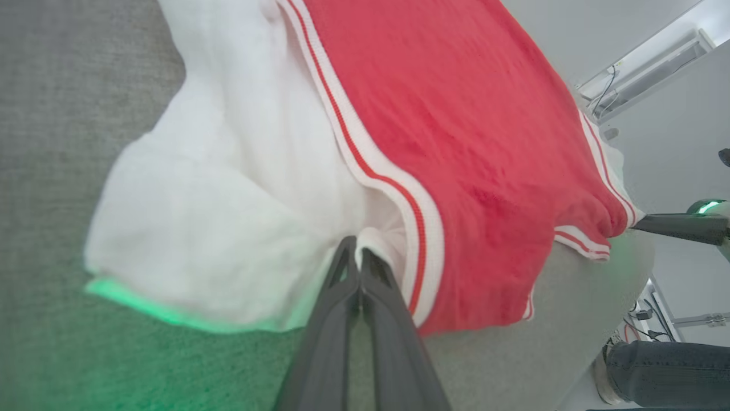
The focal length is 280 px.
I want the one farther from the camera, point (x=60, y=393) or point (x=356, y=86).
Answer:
point (x=356, y=86)
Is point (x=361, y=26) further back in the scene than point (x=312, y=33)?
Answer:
yes
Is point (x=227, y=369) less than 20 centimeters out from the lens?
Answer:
yes
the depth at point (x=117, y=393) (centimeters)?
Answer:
6.9 centimeters
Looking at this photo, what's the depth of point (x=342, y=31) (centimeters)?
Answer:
16.2 centimeters
